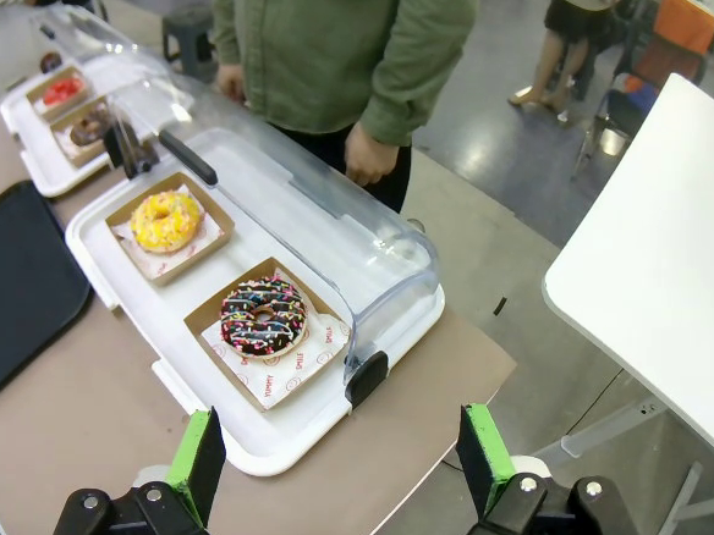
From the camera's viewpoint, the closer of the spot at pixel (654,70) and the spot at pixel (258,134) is the spot at pixel (258,134).
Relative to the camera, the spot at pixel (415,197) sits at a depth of 1.836 metres.
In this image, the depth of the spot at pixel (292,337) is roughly 0.456 metres.
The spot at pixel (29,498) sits 0.350 metres from the camera.
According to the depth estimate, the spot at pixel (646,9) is 1.656 metres from the camera.
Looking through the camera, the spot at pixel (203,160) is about 0.363 metres away.
